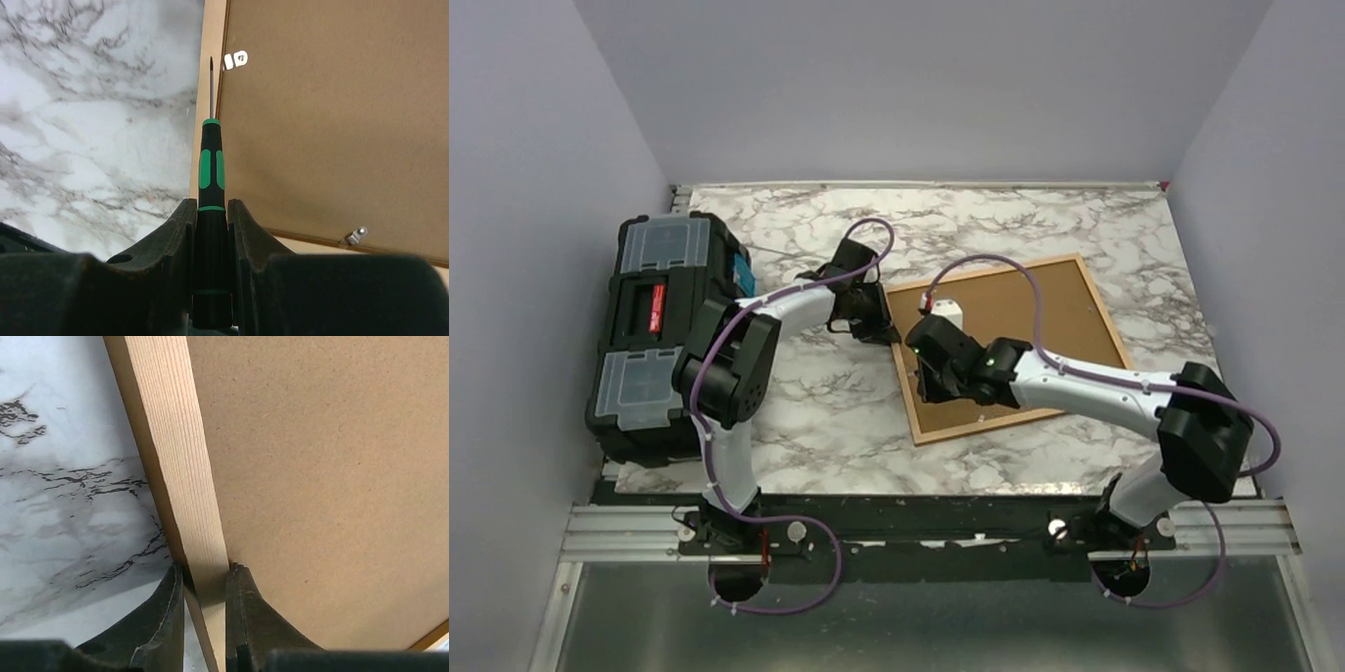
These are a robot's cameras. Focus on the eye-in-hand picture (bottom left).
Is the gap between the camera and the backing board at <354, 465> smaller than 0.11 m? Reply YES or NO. NO
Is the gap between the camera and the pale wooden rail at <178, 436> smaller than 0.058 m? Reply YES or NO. NO
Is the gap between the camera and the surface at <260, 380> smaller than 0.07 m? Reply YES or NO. NO
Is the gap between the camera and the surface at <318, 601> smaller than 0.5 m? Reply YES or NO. YES
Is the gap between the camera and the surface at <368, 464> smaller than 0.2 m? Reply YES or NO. YES
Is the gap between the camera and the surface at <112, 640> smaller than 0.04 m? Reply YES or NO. NO
